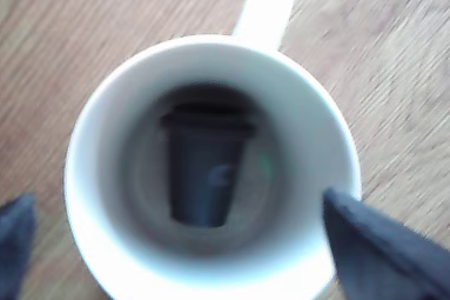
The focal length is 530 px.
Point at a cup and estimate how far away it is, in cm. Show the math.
Location: (118, 274)
Edge pixels: (72, 231), (344, 122)
Span in pixels = √((344 - 72)² + (231 - 122)²) = 293 px
True span ≈ 8.2 cm
Distance = focal length · true span / span in pixels = 530 · 8.2 / 293 = 14.8 cm
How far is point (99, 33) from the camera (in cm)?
23.8
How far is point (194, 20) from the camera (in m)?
0.237
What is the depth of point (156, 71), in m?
0.168
